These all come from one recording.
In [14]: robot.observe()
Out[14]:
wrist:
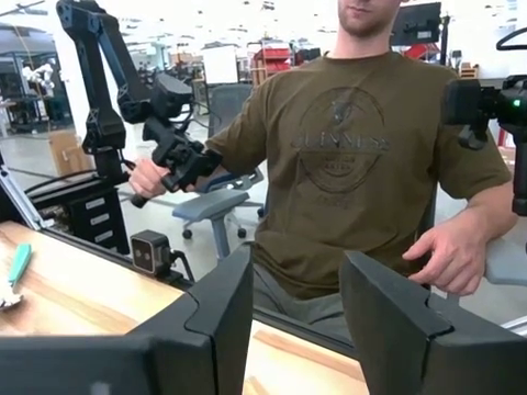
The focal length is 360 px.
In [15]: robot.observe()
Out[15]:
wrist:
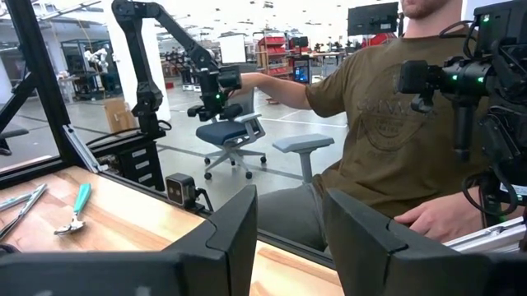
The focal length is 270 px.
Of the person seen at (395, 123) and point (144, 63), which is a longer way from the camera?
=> point (144, 63)
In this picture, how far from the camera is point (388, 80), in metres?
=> 0.556 m
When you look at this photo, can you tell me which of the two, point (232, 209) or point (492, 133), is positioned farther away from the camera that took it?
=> point (492, 133)
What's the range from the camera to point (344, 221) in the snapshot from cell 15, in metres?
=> 0.082 m
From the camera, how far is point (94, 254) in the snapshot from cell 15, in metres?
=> 0.035 m
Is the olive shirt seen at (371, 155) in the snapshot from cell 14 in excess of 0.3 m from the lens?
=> yes
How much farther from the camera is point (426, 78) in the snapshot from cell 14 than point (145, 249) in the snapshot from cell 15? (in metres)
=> 0.232 m
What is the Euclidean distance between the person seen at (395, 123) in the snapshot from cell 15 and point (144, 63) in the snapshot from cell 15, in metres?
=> 0.679 m
